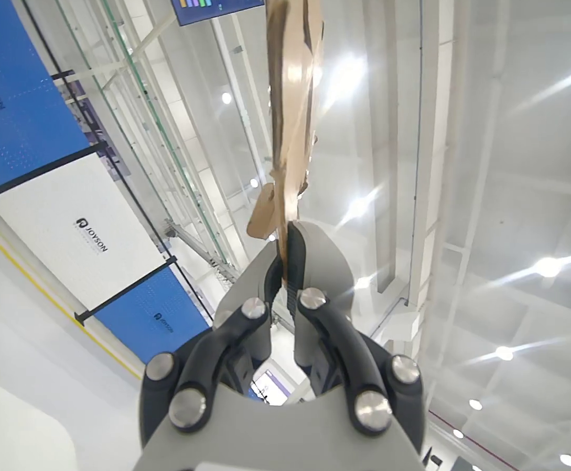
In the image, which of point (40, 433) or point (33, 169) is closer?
point (40, 433)

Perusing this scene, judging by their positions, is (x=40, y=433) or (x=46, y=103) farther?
(x=46, y=103)

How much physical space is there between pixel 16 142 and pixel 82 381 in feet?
6.95

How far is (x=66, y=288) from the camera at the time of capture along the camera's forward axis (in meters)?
2.48

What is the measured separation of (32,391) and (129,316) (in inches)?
68.73

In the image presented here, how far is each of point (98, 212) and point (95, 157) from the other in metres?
0.55

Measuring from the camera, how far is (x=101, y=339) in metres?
2.88

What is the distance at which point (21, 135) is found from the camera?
1.92 metres

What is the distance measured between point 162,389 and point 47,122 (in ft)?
9.94

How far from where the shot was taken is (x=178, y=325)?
11.423ft

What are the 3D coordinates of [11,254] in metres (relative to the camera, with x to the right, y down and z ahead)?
(-2.454, 0.166, 2.011)

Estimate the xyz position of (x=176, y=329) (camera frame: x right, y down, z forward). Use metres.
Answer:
(-1.519, 1.325, 3.486)

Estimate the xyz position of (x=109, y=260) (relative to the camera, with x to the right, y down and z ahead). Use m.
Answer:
(-1.943, 0.276, 2.674)

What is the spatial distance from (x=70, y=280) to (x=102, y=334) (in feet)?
2.71

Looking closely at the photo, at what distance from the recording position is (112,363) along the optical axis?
279.3cm

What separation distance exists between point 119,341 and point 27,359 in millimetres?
1745

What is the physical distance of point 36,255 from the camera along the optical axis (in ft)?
7.30

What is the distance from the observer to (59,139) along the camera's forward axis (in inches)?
82.85

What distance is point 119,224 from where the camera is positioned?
2.64 meters

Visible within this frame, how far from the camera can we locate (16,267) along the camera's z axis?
1.98 meters
